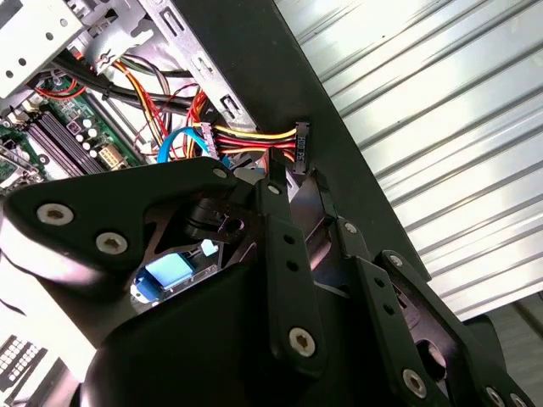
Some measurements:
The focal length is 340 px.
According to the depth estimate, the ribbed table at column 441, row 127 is 13 in from the camera.
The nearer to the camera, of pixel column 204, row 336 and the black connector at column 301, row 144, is pixel column 204, row 336.
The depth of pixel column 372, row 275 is 4 in.
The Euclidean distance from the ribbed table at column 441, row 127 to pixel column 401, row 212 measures 4 in.
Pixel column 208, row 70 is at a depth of 6 in.
